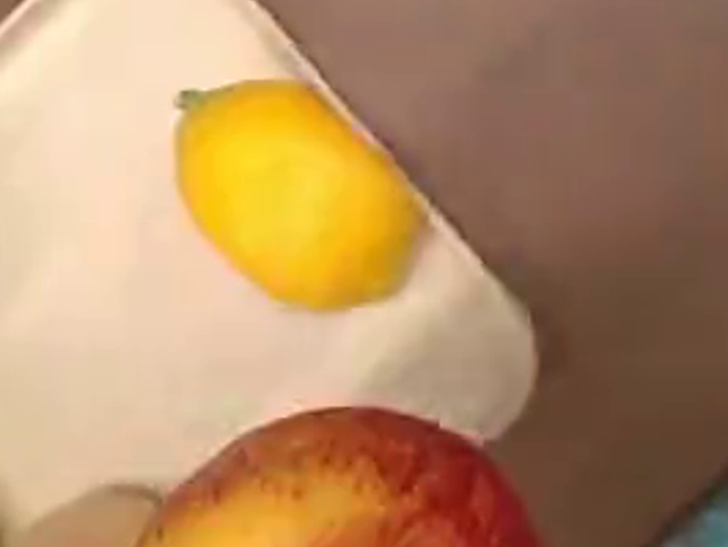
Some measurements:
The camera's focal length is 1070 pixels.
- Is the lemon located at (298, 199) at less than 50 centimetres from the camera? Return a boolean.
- True
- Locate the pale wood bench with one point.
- No pale wood bench in view.
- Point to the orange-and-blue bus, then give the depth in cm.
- Not in frame.
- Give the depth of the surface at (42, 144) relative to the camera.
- Around 38.6 centimetres.
